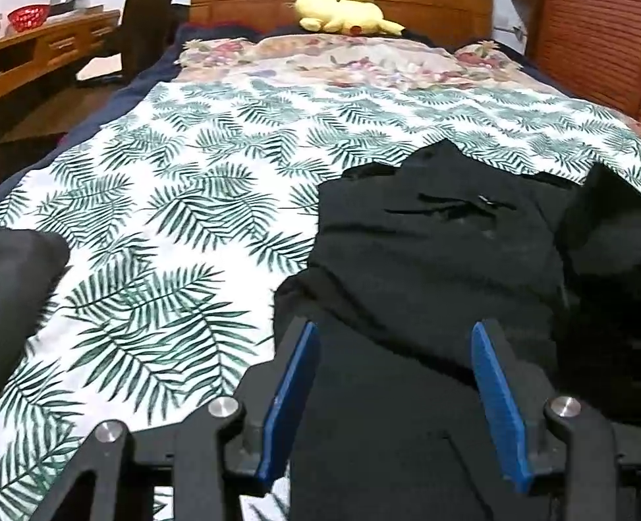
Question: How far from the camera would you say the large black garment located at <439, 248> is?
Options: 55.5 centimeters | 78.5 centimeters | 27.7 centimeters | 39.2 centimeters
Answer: 39.2 centimeters

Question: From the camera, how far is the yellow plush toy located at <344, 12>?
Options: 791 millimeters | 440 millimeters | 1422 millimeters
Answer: 1422 millimeters

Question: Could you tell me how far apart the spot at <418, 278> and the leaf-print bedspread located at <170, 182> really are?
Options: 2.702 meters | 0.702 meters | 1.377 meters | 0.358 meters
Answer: 0.358 meters

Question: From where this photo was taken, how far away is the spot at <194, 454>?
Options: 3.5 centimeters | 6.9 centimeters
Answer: 6.9 centimeters

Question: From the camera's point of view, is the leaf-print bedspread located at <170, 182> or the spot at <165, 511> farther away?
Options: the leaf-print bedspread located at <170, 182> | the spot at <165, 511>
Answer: the leaf-print bedspread located at <170, 182>

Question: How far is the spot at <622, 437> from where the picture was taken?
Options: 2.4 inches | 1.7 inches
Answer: 2.4 inches

